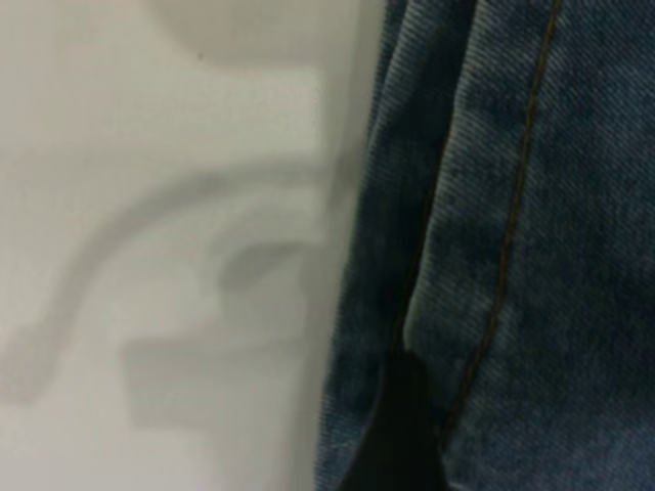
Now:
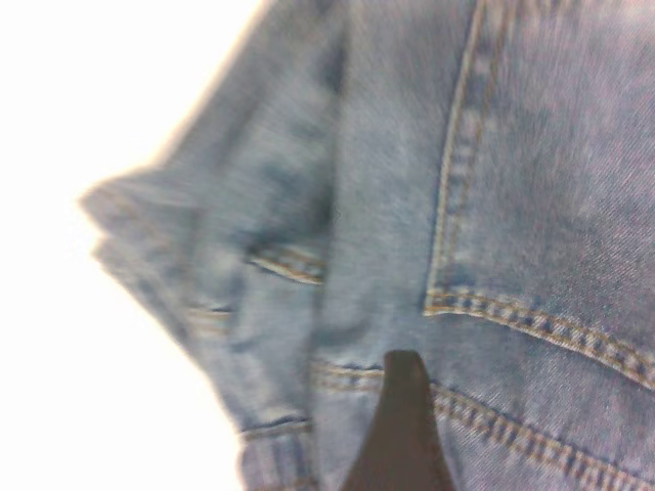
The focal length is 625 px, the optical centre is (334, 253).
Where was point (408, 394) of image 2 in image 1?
on the gripper
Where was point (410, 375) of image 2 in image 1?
on the gripper
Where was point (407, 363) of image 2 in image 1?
on the gripper
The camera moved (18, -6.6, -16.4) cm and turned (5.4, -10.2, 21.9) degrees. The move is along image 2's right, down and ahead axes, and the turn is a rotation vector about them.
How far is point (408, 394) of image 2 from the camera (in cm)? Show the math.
In image 1: it moves with the camera, so can't triangulate
Estimated depth ≈ 10.6 cm
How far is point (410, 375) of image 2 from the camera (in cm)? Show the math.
In image 1: it moves with the camera, so can't triangulate
Estimated depth ≈ 11.3 cm
